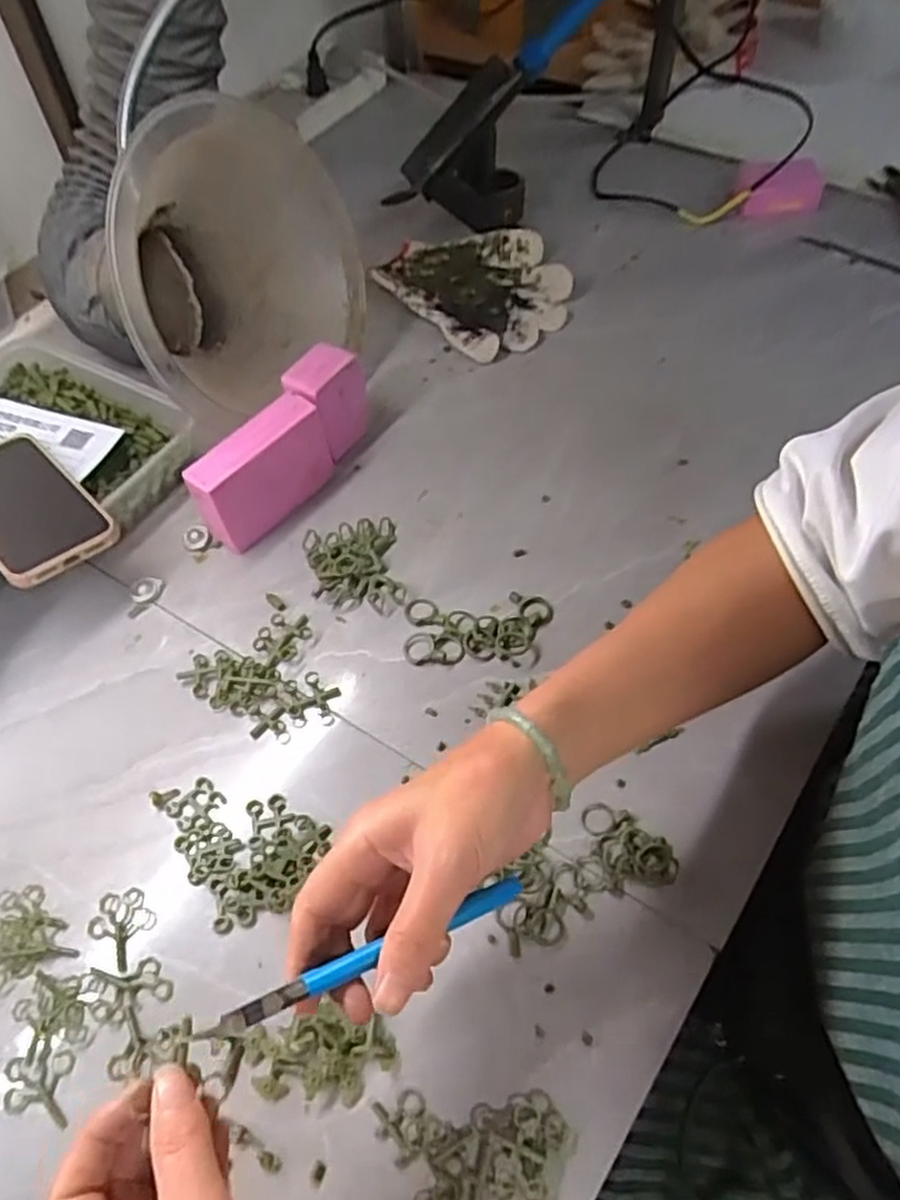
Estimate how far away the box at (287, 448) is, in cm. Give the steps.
Edge pixels: (206, 525), (363, 371)
Physical size ≈ 16.9 cm
Size in the image = sqrt((363 - 206)^2 + (525 - 371)^2) = 220 px
Focal length ≈ 740 px
Depth = focal length * physical size / size in the image = 740 * 16.9 / 220 = 56.8 cm
